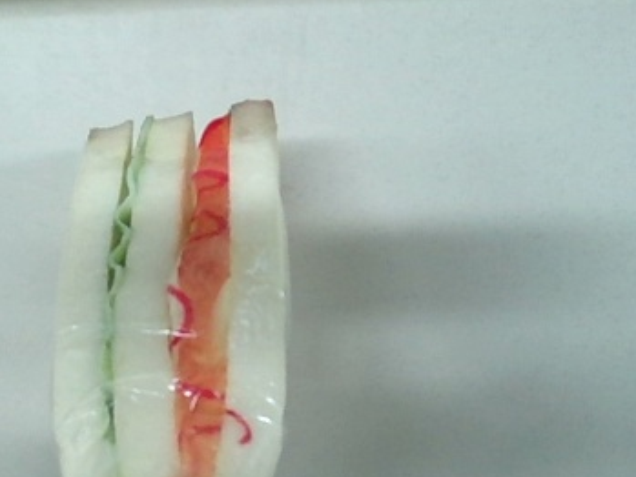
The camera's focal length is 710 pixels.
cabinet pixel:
not visible
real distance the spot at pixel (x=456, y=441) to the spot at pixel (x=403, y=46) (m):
0.138
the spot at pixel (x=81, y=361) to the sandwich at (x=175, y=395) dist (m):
0.019
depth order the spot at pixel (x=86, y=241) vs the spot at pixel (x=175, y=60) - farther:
spot at pixel (x=175, y=60)
